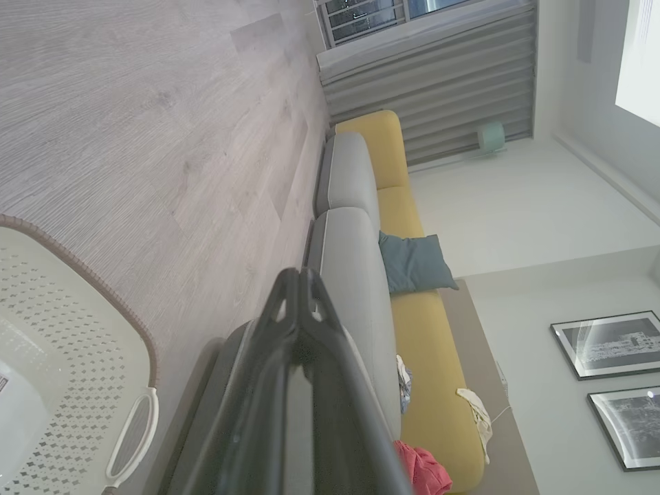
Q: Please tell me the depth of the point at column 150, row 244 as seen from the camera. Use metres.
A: 0.676 metres
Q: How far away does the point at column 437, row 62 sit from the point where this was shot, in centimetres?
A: 324.6 centimetres
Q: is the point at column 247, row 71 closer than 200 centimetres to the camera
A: yes
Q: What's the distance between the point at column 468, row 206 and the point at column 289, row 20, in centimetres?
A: 214.1 centimetres
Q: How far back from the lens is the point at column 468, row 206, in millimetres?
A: 3090 millimetres
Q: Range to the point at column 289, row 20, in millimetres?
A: 2434 millimetres
